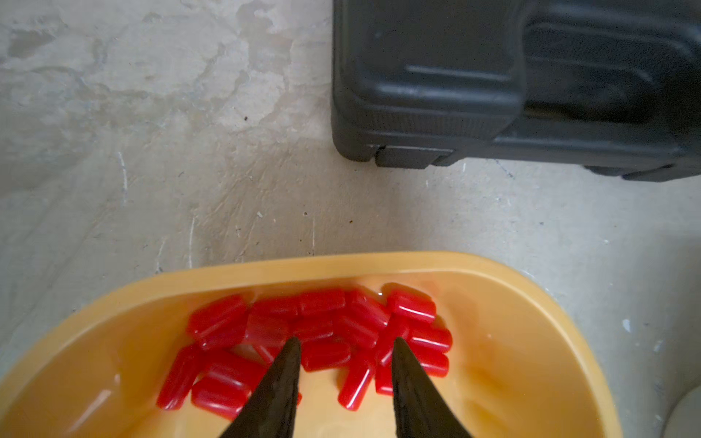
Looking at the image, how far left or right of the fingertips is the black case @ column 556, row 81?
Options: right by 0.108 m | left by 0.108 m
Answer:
right by 0.108 m
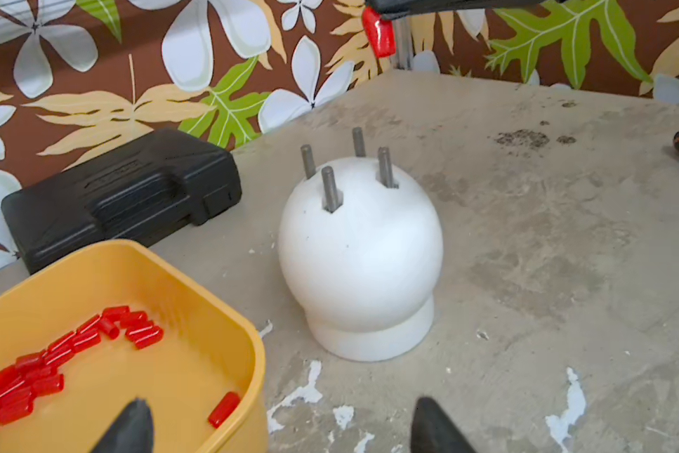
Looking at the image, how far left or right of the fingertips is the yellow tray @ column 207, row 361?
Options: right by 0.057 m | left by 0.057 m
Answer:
left by 0.057 m
